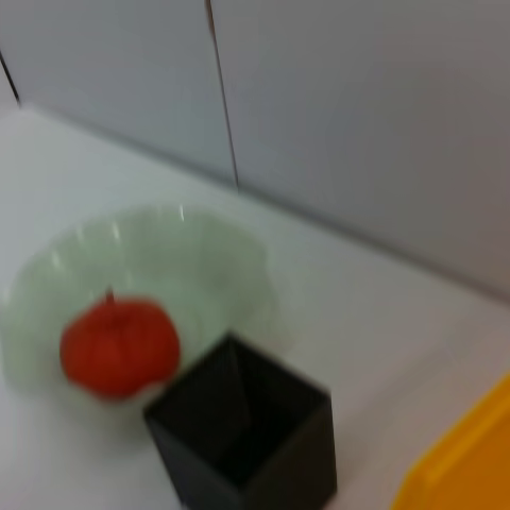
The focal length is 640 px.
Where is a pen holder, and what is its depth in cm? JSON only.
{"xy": [244, 440], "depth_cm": 43.4}
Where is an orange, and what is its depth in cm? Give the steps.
Location: (119, 344)
Endpoints: (79, 385), (166, 312)
Apparent size = √((166 - 79)² + (385 - 312)²) = 114 px
Actual size ≈ 8.2 cm
Distance from the camera = focal length × actual size / apparent size = 640 × 8.2 / 114 = 46.0 cm
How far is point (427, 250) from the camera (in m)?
0.541
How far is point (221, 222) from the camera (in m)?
0.534
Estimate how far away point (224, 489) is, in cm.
32.3
